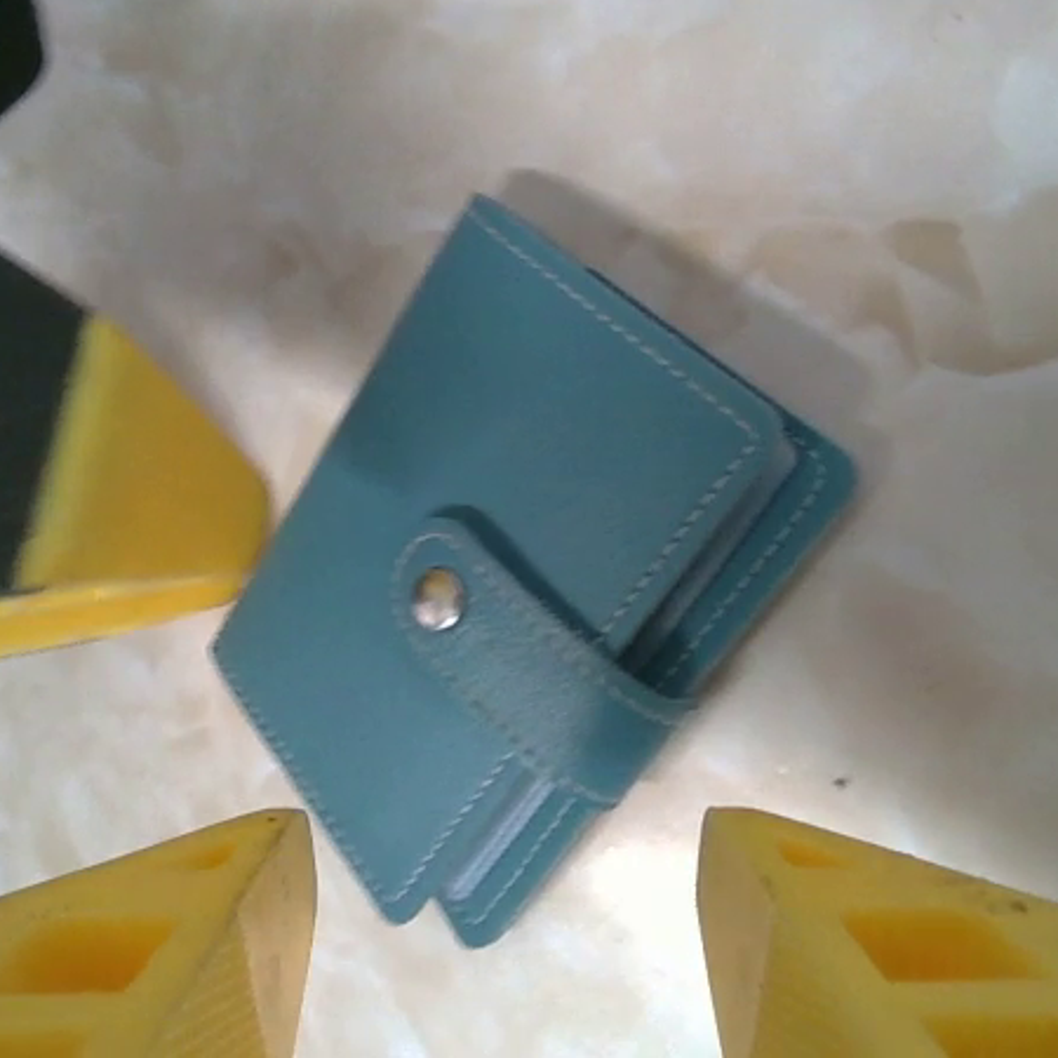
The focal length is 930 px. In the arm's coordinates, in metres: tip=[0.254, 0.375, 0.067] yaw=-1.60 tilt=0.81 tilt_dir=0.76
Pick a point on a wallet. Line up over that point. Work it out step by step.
Wallet: at (551, 511)
Going straight down, the gripper lands at: (731, 762)
Offset right in the image: about -0.019 m
Offset up in the image: about 0.037 m
Image right, in the arm's axes = (cos(yaw), sin(yaw)) = (cos(-1.60), sin(-1.60)) = (-0.029, -1.000)
Image up, in the arm's axes = (-sin(yaw), cos(yaw)) = (1.000, -0.029)
Move = offset right * image right + offset up * image up = -0.019 * (-0.029, -1.000) + 0.037 * (1.000, -0.029) = (0.038, 0.018) m
Target = tip + move = (0.254, 0.375) + (0.038, 0.018) = (0.292, 0.393) m
Distance to move = sqrt(0.038^2 + 0.018^2) = 0.042 m
Already lined up (within 0.02 m)? 0.042 >= 0.02, so no
